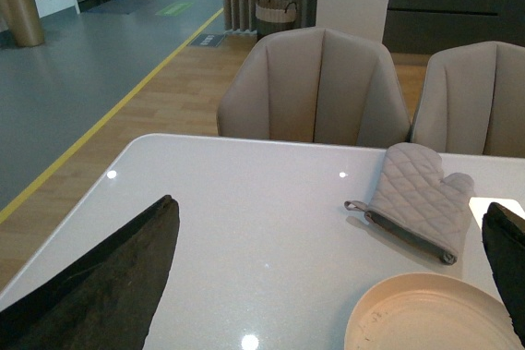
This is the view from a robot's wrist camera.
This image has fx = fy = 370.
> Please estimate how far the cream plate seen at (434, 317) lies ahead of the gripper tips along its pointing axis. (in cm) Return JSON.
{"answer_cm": 18.9}
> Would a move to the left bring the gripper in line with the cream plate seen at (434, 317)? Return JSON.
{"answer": false}
